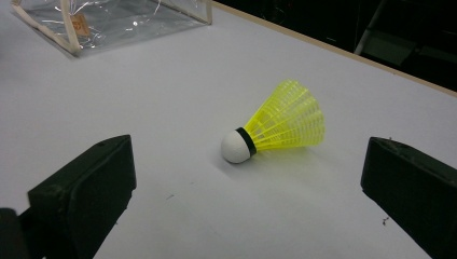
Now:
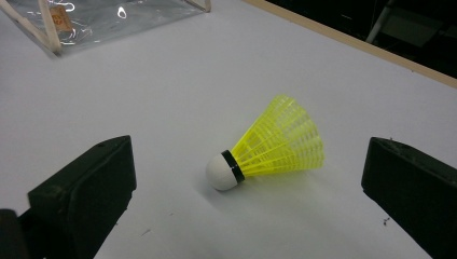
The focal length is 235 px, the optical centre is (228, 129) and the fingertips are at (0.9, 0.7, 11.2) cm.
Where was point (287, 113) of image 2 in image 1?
[291, 93]
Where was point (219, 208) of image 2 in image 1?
[233, 178]
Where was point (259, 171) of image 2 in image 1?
[268, 144]
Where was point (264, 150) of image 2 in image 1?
[273, 124]
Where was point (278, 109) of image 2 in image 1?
[284, 90]
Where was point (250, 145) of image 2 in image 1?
[261, 121]
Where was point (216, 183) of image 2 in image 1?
[231, 155]
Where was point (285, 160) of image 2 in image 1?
[291, 133]
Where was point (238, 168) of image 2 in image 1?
[251, 141]
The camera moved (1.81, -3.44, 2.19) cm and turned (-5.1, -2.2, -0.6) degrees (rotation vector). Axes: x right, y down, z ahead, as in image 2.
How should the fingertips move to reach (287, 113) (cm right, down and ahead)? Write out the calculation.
In image 1: (291, 93)
Lens distortion: small
With the camera's turn undone = (291, 93) rotated by (5.1, 2.2, 0.6) degrees = (303, 71)
Parallax in y = 71 - 113 = -42 px
Pixels from centre = 71 - 129 = -58 px
Depth = (focal length * move down - pixels from centre * move ahead) / parallax = (235 * (-3.44) - (-58) * 2.19) / (-42) = (-808.4 - (-127.02)) / (-42) = -681.38 / (-42) = 16.2 cm
Right of the camera = (x - centre x) * depth / focal length = (287 - 228) * 16.2 / 235 = 4.1 cm
Down from the camera = (y - centre y) * depth / focal length = (113 - 129) * 16.2 / 235 = -1.1 cm
Offset = (right, down, depth) - fingertips = (4.1, -1.1, 16.2) - (0.9, 0.7, 11.2) = (3.2, -1.8, 5.0) cm
Would the fingertips close on that exact spot? no
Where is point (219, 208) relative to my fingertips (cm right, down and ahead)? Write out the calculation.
In image 1: (233, 178)
Lens distortion: small
With the camera's turn undone = (233, 178) rotated by (5.1, 2.2, 0.6) degrees = (242, 157)
Parallax in y = 157 - 208 = -51 px
Pixels from centre = 157 - 129 = 28 px
Depth = (focal length * move down - pixels from centre * move ahead) / parallax = (235 * (-3.44) - 28 * 2.19) / (-51) = (-808.4 - 61.32) / (-51) = -869.72 / (-51) = 17.1 cm
Right of the camera = (x - centre x) * depth / focal length = (219 - 228) * 17.1 / 235 = -0.7 cm
Down from the camera = (y - centre y) * depth / focal length = (208 - 129) * 17.1 / 235 = 5.7 cm
Offset = (right, down, depth) - fingertips = (-0.7, 5.7, 17.1) - (0.9, 0.7, 11.2) = (-1.6, 5.0, 5.9) cm
Would the fingertips close on that exact spot? no
